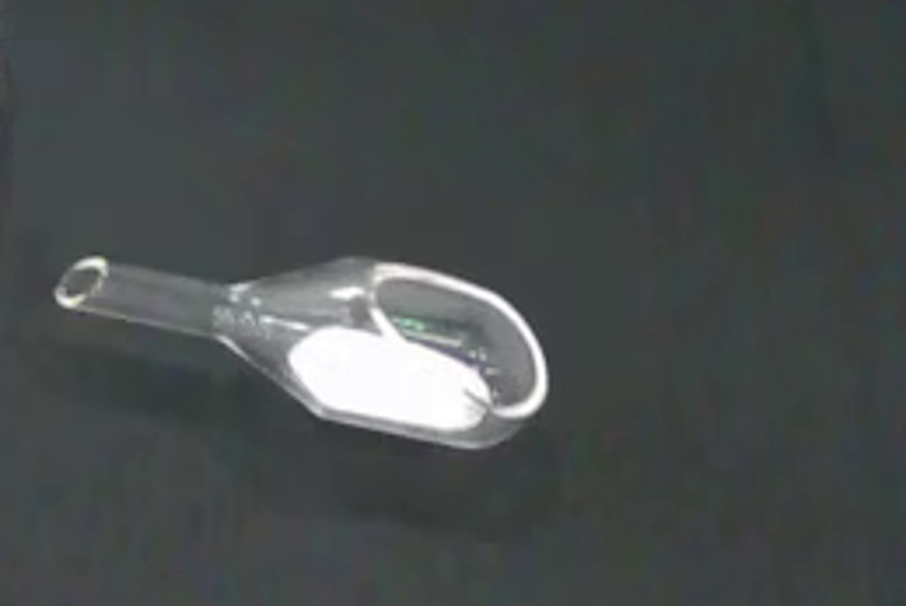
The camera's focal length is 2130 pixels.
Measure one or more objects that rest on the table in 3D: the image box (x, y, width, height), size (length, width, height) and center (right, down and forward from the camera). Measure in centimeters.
- clear glass scoop: [56, 259, 490, 189]; [10.5, 2.9, 1.9]; [-3.2, 0.8, 45.8] cm

